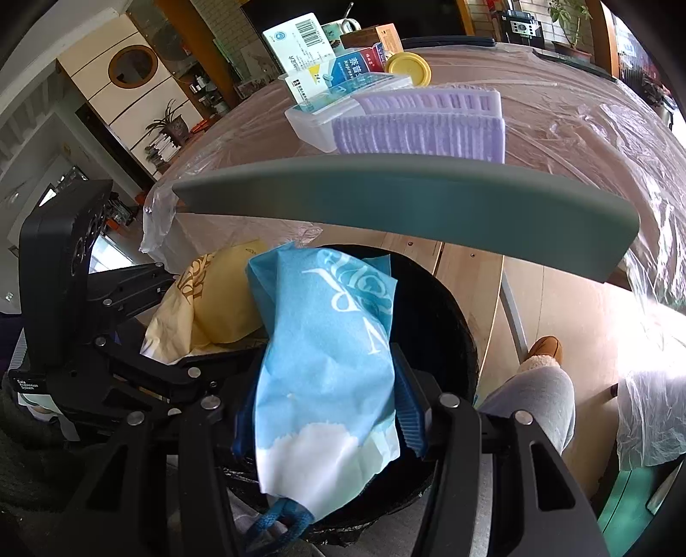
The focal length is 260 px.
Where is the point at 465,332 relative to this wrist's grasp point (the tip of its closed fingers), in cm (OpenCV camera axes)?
(8.6, -0.8, 2.4)

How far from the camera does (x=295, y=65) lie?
14.9 cm

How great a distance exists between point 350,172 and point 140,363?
0.448ft

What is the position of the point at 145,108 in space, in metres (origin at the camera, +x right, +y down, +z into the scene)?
(-1.771, -1.715, 1.598)

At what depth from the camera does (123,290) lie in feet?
0.498

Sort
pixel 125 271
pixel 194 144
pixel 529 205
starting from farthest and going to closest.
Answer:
pixel 194 144, pixel 125 271, pixel 529 205

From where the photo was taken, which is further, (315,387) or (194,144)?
(194,144)

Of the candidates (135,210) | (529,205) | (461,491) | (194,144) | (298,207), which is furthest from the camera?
(135,210)

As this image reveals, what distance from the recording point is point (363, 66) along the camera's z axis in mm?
152

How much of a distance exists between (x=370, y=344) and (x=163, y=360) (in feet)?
0.399

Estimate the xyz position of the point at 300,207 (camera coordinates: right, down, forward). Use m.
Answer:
(-0.016, -0.042, 0.132)

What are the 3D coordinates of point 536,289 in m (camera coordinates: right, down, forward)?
(0.729, 0.007, 0.724)

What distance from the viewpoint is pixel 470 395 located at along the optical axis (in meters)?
0.132

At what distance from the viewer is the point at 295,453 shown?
0.238 feet

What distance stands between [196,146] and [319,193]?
330mm

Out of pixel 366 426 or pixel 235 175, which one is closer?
pixel 366 426

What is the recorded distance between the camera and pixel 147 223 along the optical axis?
30.4 cm

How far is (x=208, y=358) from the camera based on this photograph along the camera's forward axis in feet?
0.422

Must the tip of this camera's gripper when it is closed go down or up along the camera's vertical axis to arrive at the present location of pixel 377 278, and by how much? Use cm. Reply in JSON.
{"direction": "up", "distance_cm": 4.0}

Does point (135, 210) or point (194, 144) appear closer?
point (194, 144)

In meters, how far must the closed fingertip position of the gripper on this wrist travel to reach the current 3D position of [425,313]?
0.096

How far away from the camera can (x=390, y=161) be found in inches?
3.46

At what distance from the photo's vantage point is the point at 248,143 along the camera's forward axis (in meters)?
0.212

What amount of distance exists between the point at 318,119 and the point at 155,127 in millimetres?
2751

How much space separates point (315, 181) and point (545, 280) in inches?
39.25

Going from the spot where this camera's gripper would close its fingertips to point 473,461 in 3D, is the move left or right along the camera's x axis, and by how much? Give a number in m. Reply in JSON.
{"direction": "right", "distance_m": 0.035}

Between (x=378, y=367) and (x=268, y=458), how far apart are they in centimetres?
5.1
